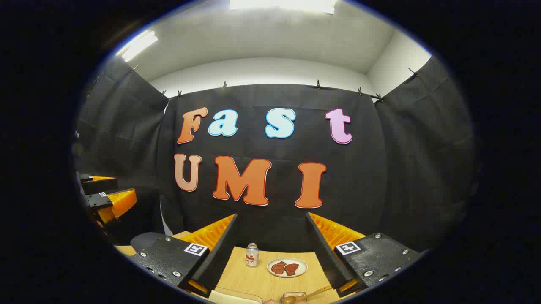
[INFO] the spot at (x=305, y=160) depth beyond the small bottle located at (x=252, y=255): 13.8 inches
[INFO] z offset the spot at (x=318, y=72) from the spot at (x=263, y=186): 37.3 inches
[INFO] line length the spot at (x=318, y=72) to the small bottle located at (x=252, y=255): 99.9 inches
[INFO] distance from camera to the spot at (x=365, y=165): 29.0 inches
